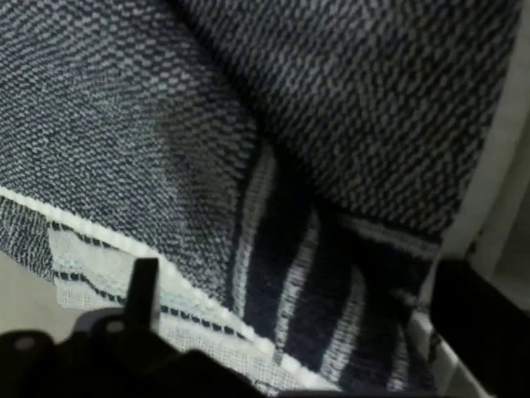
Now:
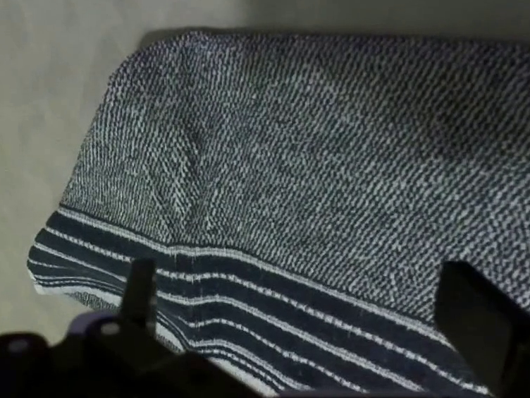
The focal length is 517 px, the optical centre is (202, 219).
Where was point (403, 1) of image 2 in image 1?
out of view
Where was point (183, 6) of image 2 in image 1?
out of view
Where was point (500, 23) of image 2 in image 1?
out of view
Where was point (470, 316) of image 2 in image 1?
on the gripper
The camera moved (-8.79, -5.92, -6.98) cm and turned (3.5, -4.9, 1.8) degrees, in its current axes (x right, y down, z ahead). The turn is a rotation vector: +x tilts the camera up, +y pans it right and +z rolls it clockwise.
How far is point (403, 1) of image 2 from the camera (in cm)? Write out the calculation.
Match in image 1: out of view, so can't triangulate
Depth ≈ 22.6 cm
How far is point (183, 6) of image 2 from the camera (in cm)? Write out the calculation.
Match in image 1: out of view, so can't triangulate
Depth ≈ 30.5 cm
